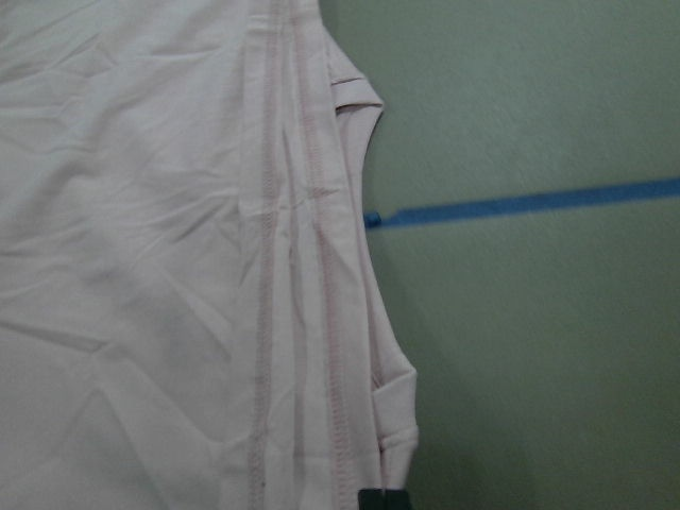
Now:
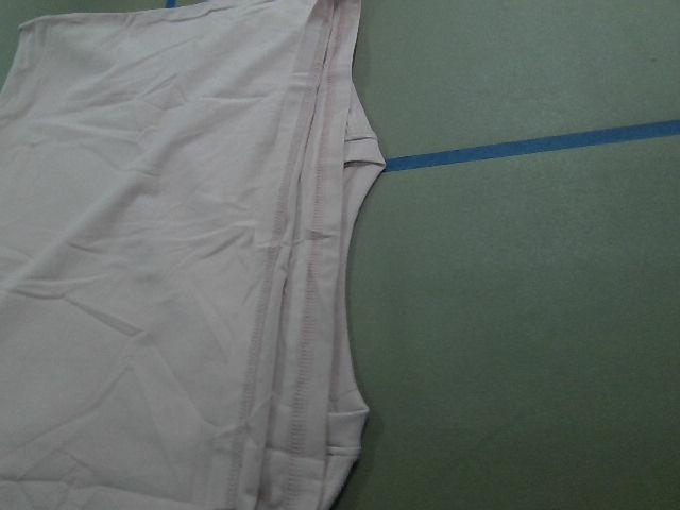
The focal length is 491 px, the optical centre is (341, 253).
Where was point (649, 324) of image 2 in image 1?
out of view
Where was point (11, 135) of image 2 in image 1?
out of view
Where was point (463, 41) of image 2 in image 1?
[591, 48]
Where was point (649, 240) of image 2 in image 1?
out of view
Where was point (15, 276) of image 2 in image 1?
out of view
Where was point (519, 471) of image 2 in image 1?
out of view
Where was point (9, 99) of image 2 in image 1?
out of view
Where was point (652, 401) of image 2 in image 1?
out of view
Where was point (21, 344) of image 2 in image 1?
out of view
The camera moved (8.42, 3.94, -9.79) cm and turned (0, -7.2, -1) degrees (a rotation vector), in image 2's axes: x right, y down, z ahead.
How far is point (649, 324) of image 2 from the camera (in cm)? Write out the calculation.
In image 1: out of view, so can't triangulate
Depth ~ 24.2 cm
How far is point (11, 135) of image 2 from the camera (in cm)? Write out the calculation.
In image 1: out of view, so can't triangulate
Depth ~ 42.3 cm
